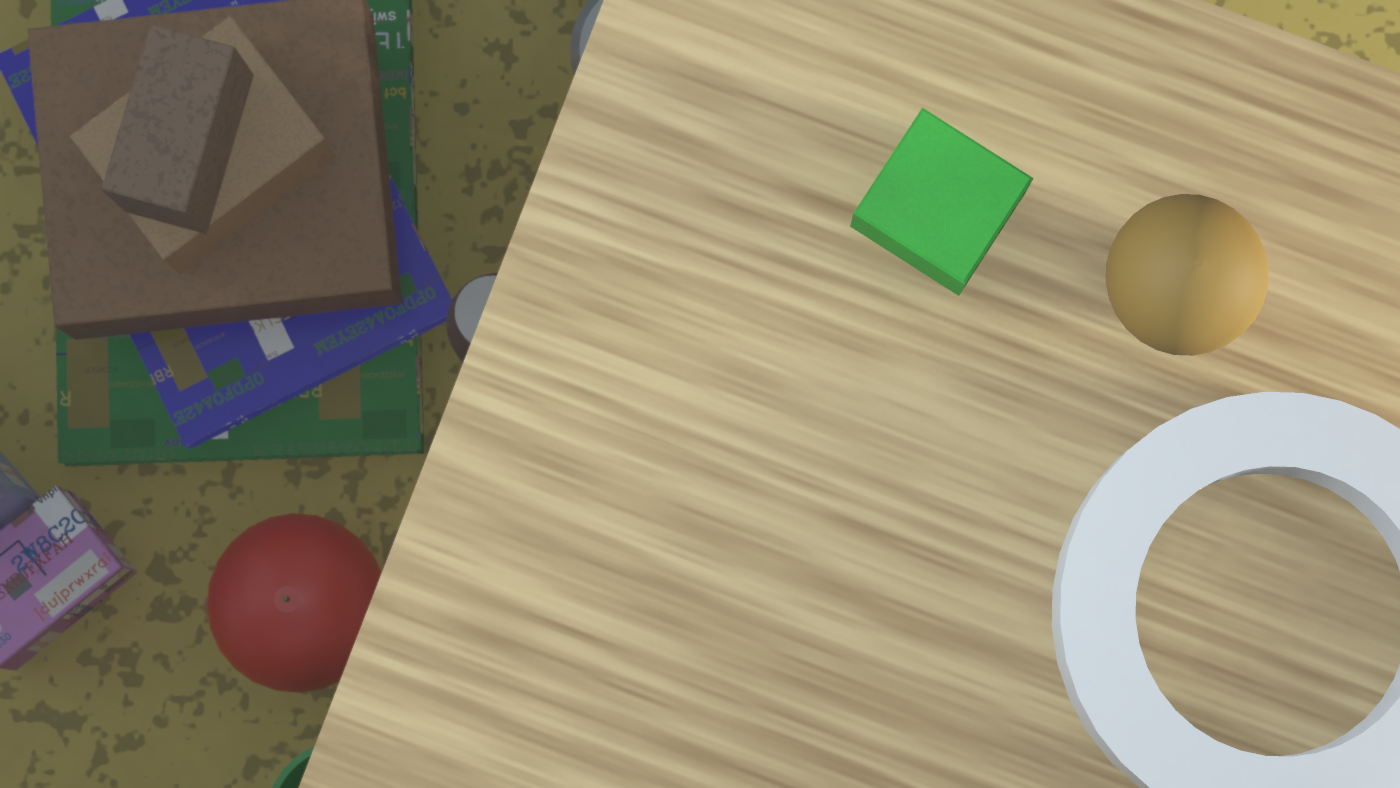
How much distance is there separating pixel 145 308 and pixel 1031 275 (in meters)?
0.620

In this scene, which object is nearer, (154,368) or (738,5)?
(738,5)

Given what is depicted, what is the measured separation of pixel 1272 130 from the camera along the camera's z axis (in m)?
0.945

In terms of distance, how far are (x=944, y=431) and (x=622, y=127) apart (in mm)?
121

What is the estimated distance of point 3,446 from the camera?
1.547 meters

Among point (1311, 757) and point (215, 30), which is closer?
point (1311, 757)

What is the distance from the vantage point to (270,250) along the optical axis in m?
1.472

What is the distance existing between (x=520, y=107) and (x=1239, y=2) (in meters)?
0.328

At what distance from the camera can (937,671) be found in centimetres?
93.0

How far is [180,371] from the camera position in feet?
4.978

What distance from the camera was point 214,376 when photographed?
1.517 m

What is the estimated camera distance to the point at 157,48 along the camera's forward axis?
137.6 cm

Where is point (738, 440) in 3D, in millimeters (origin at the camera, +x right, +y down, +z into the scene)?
(10, 13, 937)

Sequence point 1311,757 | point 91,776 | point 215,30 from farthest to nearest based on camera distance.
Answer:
point 91,776, point 215,30, point 1311,757

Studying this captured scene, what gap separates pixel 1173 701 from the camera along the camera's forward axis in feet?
3.049

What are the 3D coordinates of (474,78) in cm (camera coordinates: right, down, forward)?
(-10.2, -14.2, 156.3)

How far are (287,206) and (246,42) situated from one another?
0.253ft

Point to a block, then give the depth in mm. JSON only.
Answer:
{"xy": [940, 201], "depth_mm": 919}
